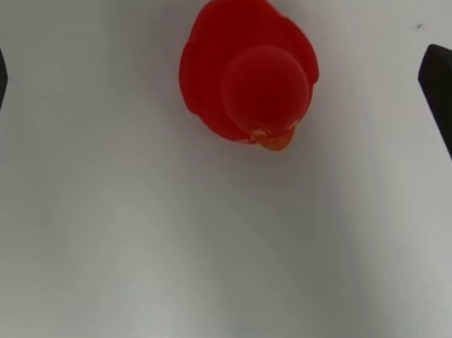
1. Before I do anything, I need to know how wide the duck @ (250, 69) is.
About 45 mm.
